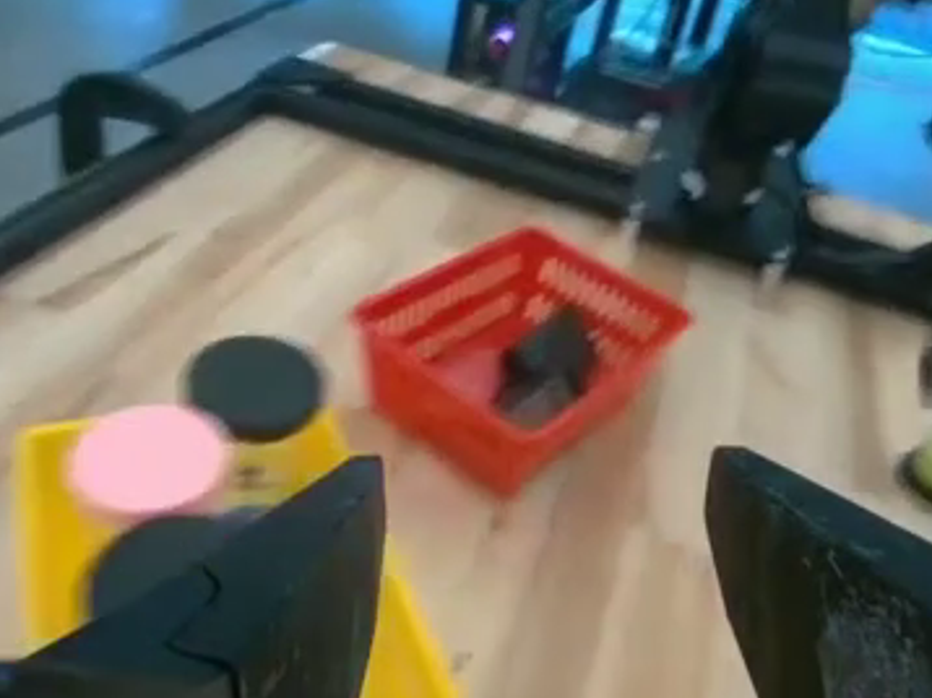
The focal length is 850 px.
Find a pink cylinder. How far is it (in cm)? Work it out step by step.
Location: (149, 459)
Edges: (68, 480), (227, 440)
Apparent size = √((227 - 68)² + (480 - 440)²) = 164 px
Physical size ≈ 4.4 cm
Depth = focal length · physical size / apparent size = 850 · 4.4 / 164 = 22.8 cm
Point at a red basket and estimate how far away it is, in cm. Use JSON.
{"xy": [618, 298], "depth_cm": 47.2}
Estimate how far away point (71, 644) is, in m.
0.060
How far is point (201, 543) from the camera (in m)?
0.225
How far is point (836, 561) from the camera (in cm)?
7.6
